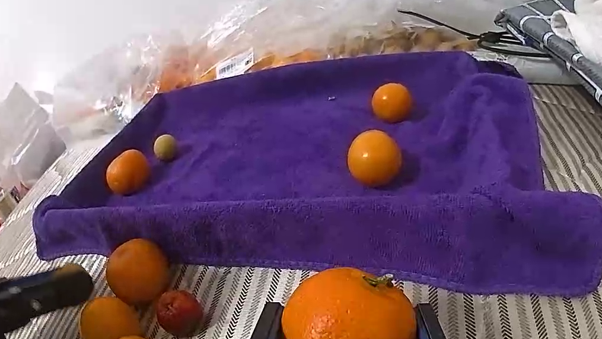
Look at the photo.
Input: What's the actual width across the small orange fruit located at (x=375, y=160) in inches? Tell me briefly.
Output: 1.2 inches, roughly.
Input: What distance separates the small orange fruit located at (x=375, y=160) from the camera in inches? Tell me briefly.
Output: Looks like 7.9 inches.
